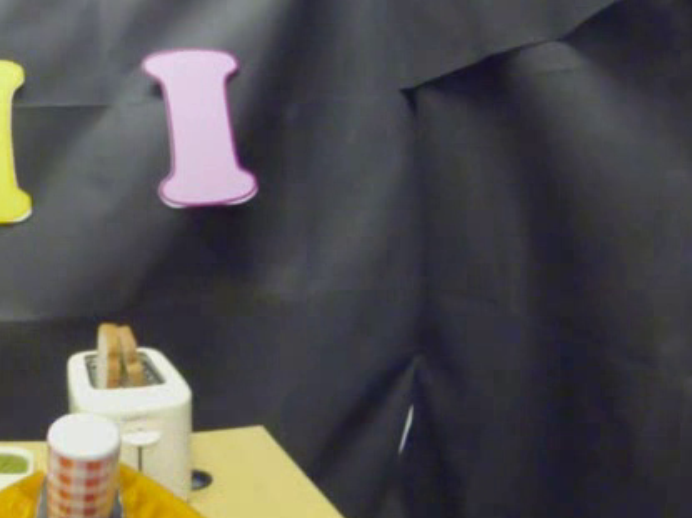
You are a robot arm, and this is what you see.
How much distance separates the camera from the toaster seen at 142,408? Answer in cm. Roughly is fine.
Maybe 47 centimetres.
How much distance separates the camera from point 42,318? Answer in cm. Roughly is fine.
Maybe 70 centimetres.
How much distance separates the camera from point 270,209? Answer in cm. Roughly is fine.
Maybe 90 centimetres.
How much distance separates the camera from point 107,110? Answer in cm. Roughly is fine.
Maybe 75 centimetres.
